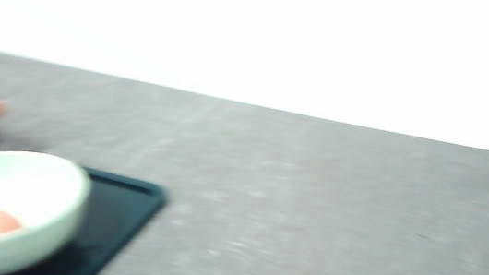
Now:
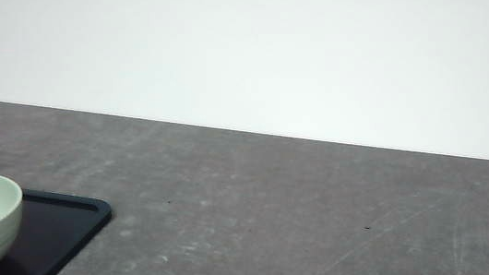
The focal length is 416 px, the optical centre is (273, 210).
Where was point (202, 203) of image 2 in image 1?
[254, 194]
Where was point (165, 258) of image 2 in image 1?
[214, 254]
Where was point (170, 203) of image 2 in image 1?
[221, 191]
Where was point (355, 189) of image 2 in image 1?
[411, 189]
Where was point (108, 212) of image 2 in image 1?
[160, 198]
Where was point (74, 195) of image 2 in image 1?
[130, 175]
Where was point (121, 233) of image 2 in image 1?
[173, 222]
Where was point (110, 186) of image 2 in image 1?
[164, 168]
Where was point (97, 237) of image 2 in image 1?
[150, 224]
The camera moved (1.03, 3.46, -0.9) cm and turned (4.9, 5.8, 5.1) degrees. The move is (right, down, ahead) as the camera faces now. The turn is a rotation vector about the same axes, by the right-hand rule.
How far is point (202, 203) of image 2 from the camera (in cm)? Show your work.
In image 1: (254, 194)
Lens distortion: small
Corrected for the turn = (254, 194) rotated by (-4.9, -5.8, -5.1) degrees = (212, 233)
Parallax in y = 233 − 203 = 30 px
Pixels from centre = 233 − 210 = 23 px
Depth = (focal length × move down − pixels from centre × move ahead) ÷ parallax = (416 × 3.46 − 23 × (-0.9)) ÷ 30 = (1439.36 − (-20.7)) ÷ 30 = 1460.06 ÷ 30 = 48.7 cm
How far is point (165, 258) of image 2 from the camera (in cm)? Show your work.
In image 1: (214, 254)
Lens distortion: small
Corrected for the turn = (214, 254) rotated by (-4.9, -5.8, -5.1) degrees = (175, 299)
Parallax in y = 299 − 258 = 41 px
Pixels from centre = 299 − 210 = 89 px
Depth = (focal length × move down − pixels from centre × move ahead) ÷ parallax = (416 × 3.46 − 89 × (-0.9)) ÷ 41 = (1439.36 − (-80.1)) ÷ 41 = 1519.46 ÷ 41 = 37.1 cm
